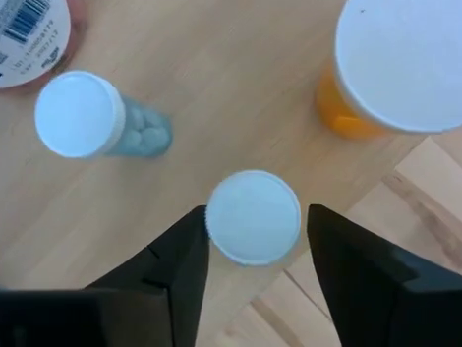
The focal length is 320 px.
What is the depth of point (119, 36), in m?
0.16
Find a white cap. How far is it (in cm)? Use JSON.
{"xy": [254, 209], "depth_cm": 9.2}
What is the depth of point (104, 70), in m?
0.16
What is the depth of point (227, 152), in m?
0.15
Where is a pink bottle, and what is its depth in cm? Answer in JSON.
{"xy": [3, 38], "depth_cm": 12.1}
